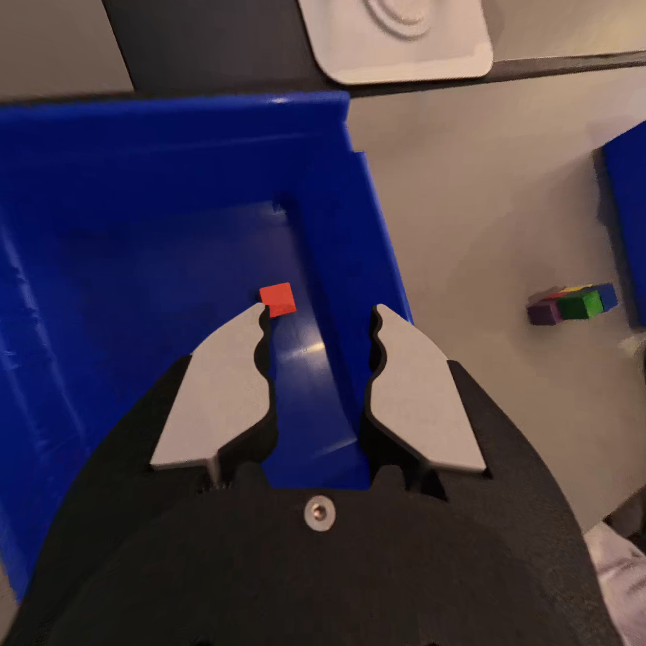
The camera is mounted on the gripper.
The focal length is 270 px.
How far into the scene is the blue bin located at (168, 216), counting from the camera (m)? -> roughly 0.218 m
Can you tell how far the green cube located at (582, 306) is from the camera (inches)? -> roughly 11.5 in
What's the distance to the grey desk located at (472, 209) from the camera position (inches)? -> roughly 12.3 in
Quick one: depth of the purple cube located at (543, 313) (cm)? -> roughly 31.7 cm
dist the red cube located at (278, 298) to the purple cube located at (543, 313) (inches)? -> roughly 12.2 in
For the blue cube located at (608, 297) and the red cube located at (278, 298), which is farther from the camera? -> the blue cube
